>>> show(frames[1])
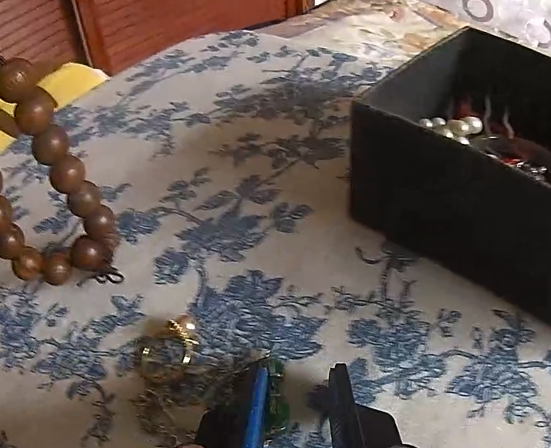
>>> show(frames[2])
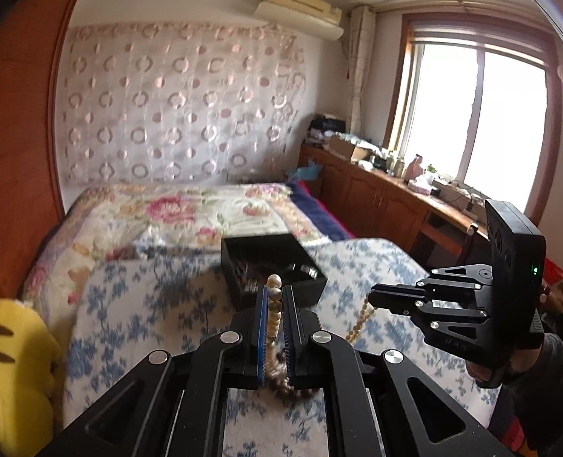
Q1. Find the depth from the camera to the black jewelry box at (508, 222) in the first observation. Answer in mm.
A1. Approx. 117 millimeters.

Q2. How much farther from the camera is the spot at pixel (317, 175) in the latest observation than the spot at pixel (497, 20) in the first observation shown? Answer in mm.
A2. 497 millimeters.

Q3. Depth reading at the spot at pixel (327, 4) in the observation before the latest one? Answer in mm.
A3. Approx. 1176 millimeters.

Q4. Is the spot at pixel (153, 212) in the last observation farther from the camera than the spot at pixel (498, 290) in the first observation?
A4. Yes.

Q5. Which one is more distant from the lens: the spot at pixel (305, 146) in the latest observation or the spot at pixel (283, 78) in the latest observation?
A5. The spot at pixel (305, 146) in the latest observation.

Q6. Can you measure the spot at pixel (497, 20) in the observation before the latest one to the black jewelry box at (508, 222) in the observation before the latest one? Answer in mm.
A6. Approx. 2020 millimeters.

